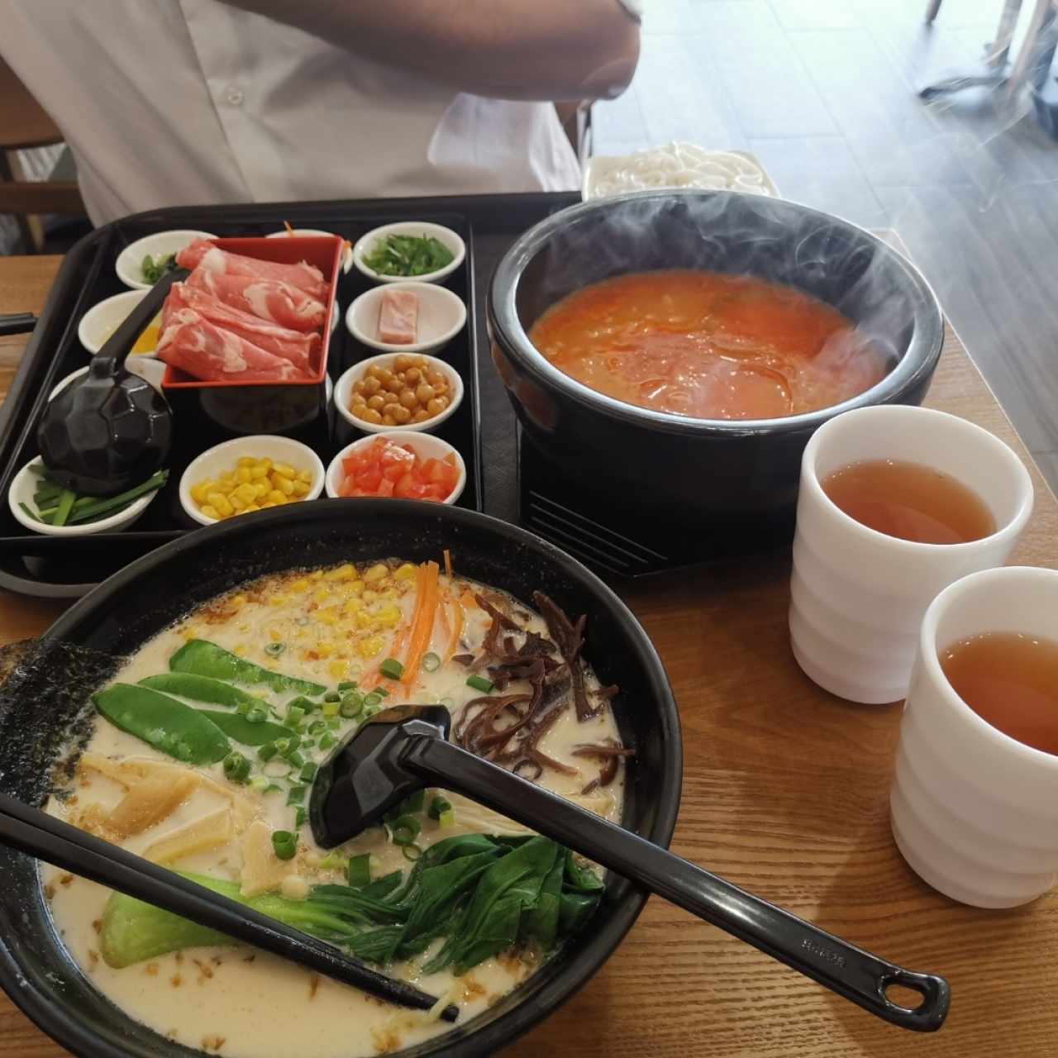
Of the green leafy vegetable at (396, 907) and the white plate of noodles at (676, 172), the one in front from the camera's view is the green leafy vegetable.
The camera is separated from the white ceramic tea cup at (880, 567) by 47 centimeters.
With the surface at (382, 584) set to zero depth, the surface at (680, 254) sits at 9 centimeters.
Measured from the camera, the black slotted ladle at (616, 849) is 42 centimeters away.
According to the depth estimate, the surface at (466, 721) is 50 centimeters from the camera.
